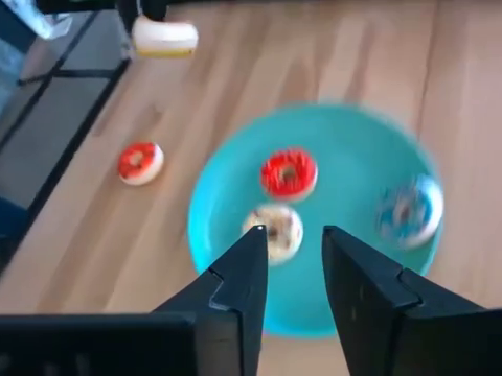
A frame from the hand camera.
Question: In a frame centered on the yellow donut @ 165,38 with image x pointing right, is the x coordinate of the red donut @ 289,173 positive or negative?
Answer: positive

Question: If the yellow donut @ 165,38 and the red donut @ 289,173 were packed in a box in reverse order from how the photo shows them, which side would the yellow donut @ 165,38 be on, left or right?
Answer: right

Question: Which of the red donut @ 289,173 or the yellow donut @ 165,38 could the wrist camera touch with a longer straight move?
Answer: the red donut

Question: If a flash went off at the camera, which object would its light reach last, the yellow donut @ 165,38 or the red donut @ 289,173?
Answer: the red donut

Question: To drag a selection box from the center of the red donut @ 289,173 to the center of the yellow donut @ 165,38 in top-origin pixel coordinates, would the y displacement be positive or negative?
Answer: negative

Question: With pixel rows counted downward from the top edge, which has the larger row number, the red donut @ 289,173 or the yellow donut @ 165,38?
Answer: the red donut

